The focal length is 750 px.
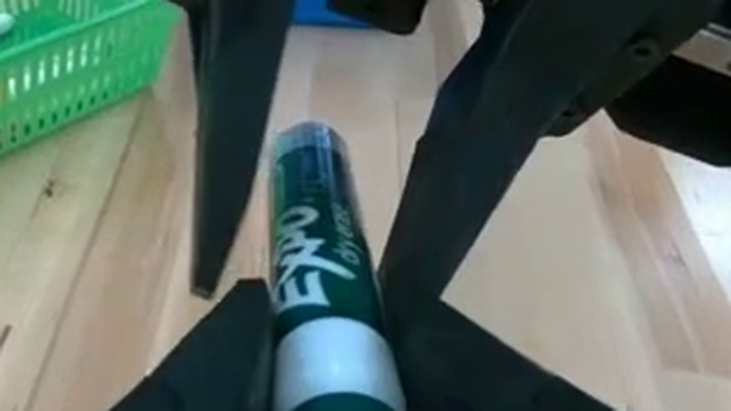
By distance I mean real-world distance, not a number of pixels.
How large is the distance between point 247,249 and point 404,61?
0.561ft

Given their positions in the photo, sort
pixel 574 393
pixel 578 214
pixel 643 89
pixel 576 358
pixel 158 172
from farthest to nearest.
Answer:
pixel 578 214
pixel 158 172
pixel 576 358
pixel 643 89
pixel 574 393

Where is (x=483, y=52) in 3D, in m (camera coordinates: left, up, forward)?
(-0.020, 0.027, 0.137)

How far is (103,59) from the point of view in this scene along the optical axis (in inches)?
12.35

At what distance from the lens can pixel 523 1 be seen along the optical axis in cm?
12.7

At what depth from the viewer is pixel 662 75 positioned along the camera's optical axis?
0.584 ft

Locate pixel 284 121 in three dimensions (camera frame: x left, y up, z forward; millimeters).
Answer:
(40, 40, 357)

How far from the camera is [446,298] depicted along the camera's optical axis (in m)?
0.295

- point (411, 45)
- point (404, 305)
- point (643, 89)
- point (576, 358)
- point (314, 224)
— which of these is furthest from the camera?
point (411, 45)

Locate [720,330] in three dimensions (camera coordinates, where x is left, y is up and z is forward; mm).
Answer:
(-135, -48, 311)

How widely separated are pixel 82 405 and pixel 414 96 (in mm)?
234

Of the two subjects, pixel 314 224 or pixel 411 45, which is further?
pixel 411 45

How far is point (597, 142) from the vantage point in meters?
0.392

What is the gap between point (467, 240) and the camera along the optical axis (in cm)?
12.1

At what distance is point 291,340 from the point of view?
9.2 cm

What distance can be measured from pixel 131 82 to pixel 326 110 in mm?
95

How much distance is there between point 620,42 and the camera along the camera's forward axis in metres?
0.127

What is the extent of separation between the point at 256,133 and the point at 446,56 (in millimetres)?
328

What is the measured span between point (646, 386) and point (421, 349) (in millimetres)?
223

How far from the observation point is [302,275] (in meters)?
0.106

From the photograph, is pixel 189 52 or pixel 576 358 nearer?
pixel 576 358

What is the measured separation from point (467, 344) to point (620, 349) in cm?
22.6

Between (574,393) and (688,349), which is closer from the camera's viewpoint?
(574,393)
